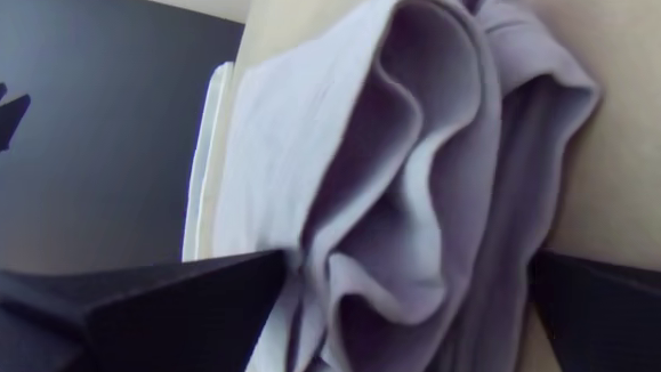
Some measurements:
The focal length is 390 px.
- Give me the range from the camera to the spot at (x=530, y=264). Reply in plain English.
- The spot at (x=530, y=264) lies at roughly 3.7 inches from the camera.
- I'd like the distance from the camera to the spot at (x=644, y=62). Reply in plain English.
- The distance from the camera to the spot at (x=644, y=62) is 2.9 inches.
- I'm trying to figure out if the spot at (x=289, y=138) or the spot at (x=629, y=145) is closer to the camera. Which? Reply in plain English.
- The nearer to the camera, of the spot at (x=289, y=138) and the spot at (x=629, y=145), is the spot at (x=629, y=145).
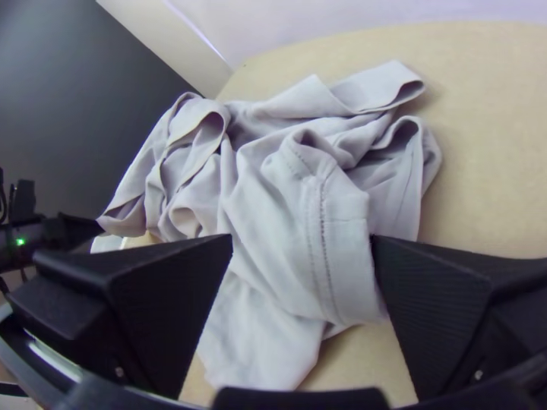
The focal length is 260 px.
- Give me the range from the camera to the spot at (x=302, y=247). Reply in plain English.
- The spot at (x=302, y=247) lies at roughly 4.4 inches from the camera.
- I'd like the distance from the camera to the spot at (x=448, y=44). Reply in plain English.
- The distance from the camera to the spot at (x=448, y=44) is 6.8 inches.
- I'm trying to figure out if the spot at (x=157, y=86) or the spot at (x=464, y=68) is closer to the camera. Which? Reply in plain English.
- The nearer to the camera, of the spot at (x=157, y=86) and the spot at (x=464, y=68), is the spot at (x=464, y=68).
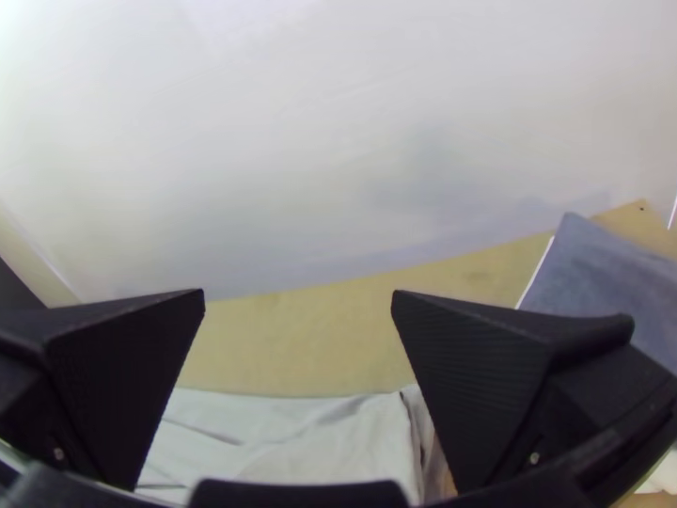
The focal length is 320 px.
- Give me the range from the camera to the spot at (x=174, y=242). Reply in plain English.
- The spot at (x=174, y=242) lies at roughly 24.3 inches from the camera.
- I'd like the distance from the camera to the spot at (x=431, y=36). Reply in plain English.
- The distance from the camera to the spot at (x=431, y=36) is 12.4 inches.
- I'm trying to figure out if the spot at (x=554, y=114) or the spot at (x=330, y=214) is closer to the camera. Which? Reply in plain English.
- The nearer to the camera, of the spot at (x=554, y=114) and the spot at (x=330, y=214), is the spot at (x=554, y=114).
